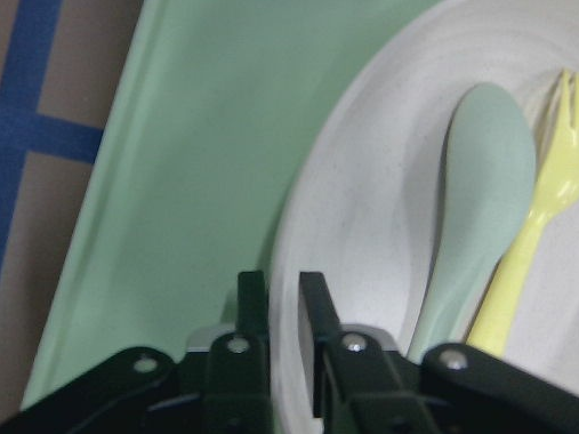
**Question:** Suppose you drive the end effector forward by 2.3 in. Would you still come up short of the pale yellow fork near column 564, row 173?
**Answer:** No.

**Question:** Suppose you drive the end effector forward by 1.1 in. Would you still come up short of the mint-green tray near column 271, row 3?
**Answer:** No.

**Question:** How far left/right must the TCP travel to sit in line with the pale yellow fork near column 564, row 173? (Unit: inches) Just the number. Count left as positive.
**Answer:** -4.0

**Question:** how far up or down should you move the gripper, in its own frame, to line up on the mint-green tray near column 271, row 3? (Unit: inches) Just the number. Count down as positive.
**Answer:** -3.5

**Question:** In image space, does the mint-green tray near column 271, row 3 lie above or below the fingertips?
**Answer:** Above.

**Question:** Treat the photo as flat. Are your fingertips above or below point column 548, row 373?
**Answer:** Above.

